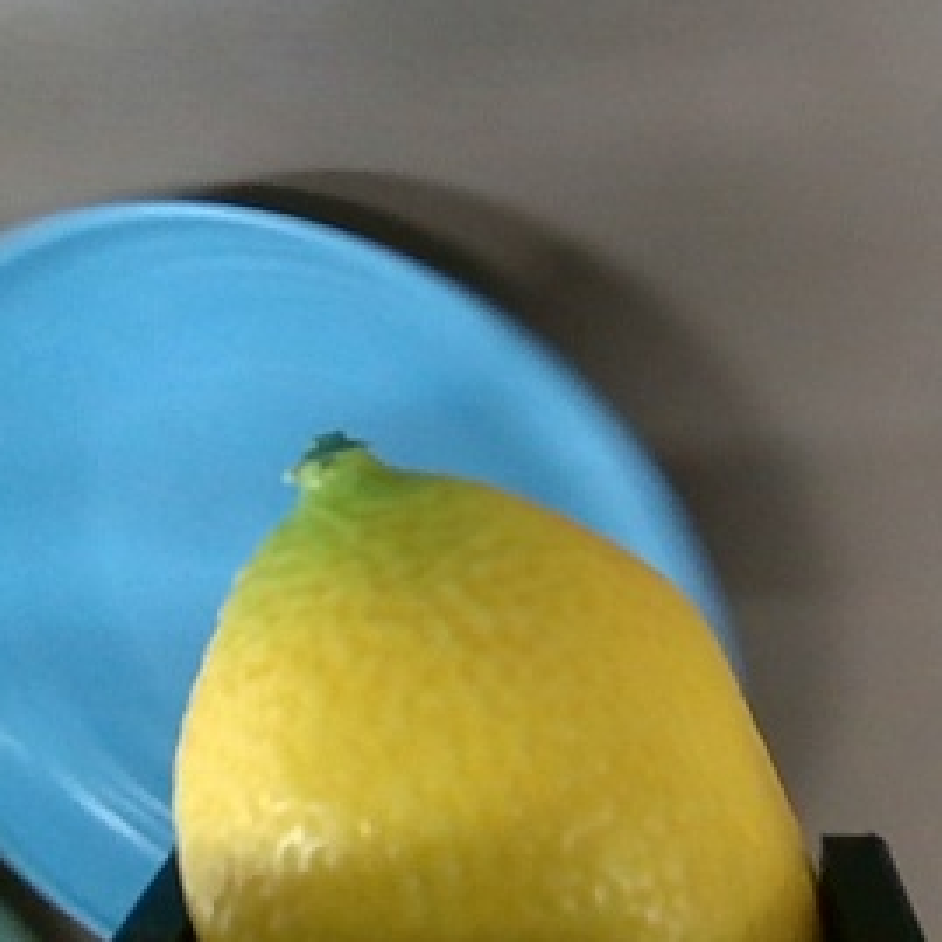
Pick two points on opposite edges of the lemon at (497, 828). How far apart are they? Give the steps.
True span: about 6.3 cm
Endpoints: (176, 828), (796, 828)
Span in the image = 796 - 176 = 620 px
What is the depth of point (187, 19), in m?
0.272
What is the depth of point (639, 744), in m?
0.132
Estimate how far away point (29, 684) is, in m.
0.325
